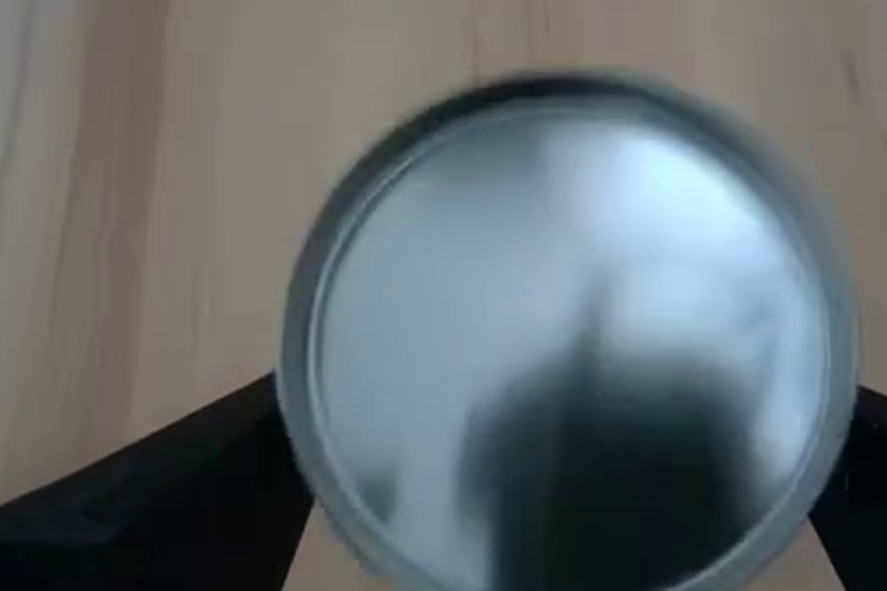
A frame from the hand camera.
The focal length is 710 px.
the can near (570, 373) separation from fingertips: 2.5 cm
